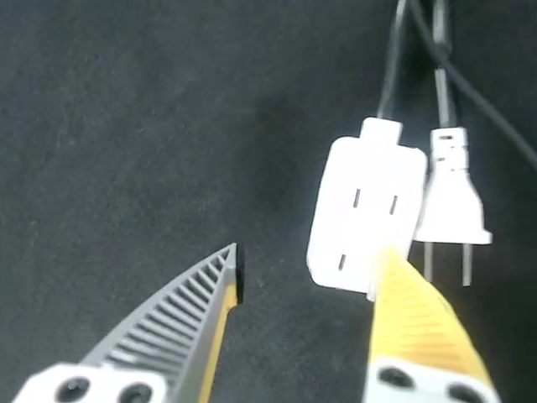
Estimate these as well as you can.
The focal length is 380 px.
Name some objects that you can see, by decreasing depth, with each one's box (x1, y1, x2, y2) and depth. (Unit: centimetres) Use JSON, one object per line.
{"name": "white electrical plug", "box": [414, 128, 492, 286], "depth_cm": 12.3}
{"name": "white electrical plug", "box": [306, 118, 427, 300], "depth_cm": 11.6}

